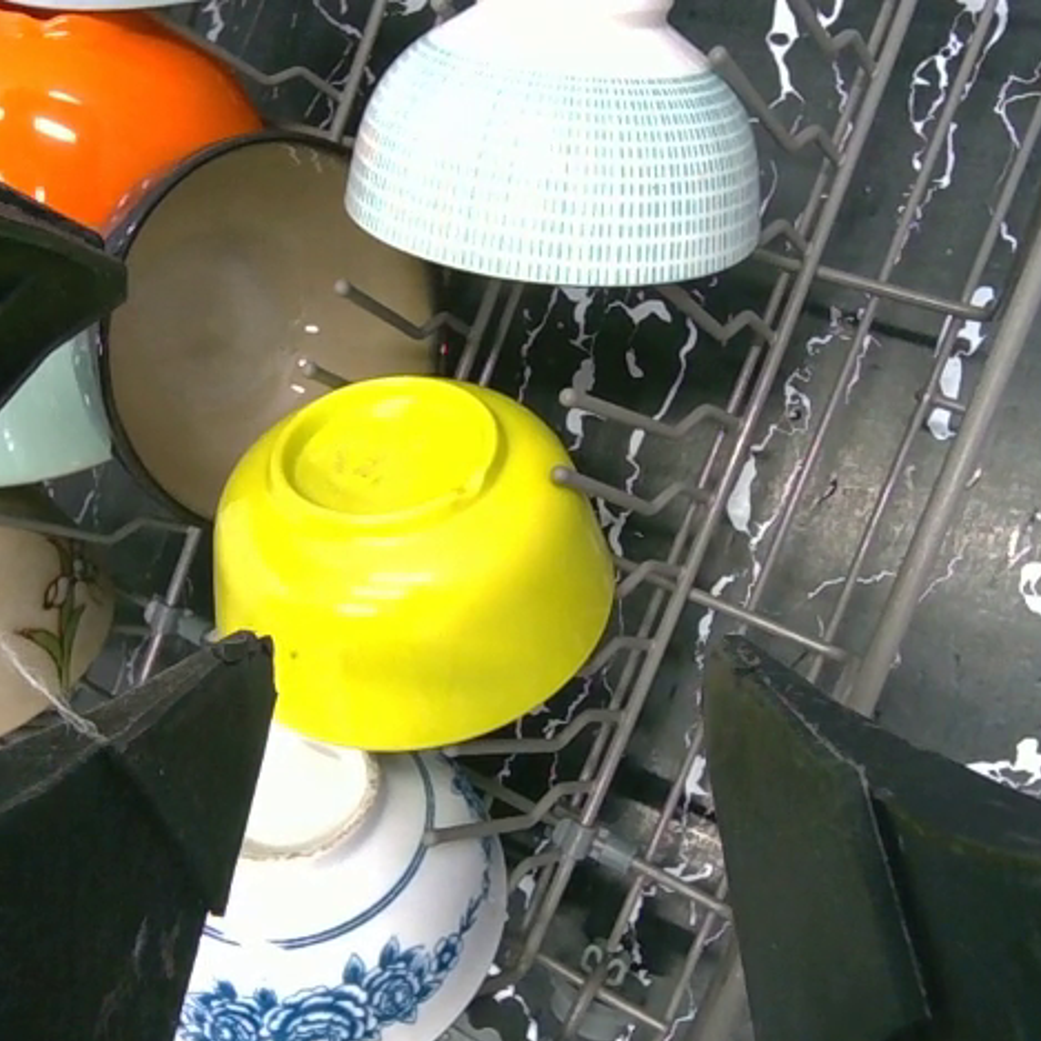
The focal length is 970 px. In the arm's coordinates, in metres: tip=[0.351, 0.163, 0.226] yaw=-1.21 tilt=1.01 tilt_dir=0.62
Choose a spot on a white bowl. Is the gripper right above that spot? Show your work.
White bowl: at (349, 948)
Going straight down, the gripper lands at: (716, 637)
Gap right in the picture ≈ -0.067 m
Gap up in the picture ≈ -0.074 m
Picture right, in the arm's axes = (cos(yaw), sin(yaw)) = (cos(-1.21), sin(-1.21)) = (0.353, -0.936)
Picture up, in the arm's axes = (-sin(yaw), cos(yaw)) = (0.936, 0.353)
Move = gap right · picture right + gap up · picture up = -0.067 · (0.353, -0.936) + (-0.074) · (0.936, 0.353) = (-0.093, 0.037) m
Goal = tip + move = (0.351, 0.163) + (-0.093, 0.037) = (0.258, 0.200) m
Distance to move = √((-0.093)² + 0.037²) = 0.100 m
Lined up (within 0.02 m)? 0.100 ≥ 0.02, so no
